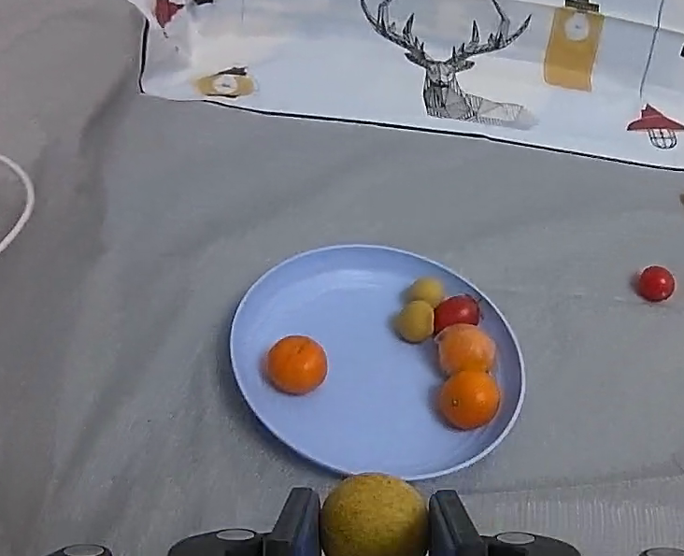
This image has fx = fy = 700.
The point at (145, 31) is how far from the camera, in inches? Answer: About 23.2 in.
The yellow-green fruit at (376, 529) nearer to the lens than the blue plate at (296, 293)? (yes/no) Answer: Yes
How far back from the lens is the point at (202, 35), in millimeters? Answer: About 741 mm.
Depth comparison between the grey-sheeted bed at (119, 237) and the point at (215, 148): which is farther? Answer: Looks like the point at (215, 148).
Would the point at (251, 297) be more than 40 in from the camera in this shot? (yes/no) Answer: No
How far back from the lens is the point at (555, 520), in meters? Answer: That's 0.393 m.
